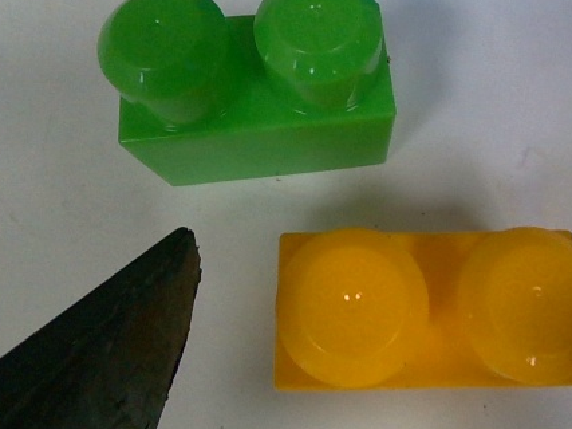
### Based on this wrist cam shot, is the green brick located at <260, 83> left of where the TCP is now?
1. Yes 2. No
1

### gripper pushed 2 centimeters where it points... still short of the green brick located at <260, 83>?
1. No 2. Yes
2

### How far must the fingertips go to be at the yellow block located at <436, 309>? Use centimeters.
1.2 centimeters

